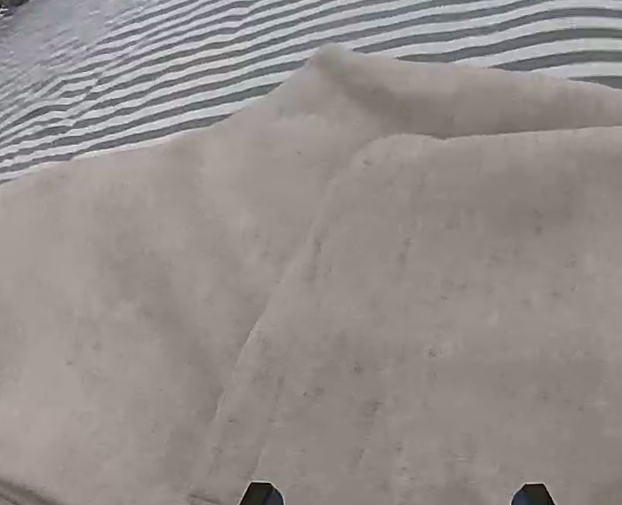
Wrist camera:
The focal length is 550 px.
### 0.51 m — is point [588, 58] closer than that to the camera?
yep

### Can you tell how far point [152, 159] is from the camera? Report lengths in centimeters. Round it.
31 cm

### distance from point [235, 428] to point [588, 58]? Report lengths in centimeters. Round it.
23 cm

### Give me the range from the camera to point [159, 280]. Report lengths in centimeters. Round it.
27 cm

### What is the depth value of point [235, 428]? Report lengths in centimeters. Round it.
20 cm

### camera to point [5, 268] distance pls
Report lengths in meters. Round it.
0.34 m

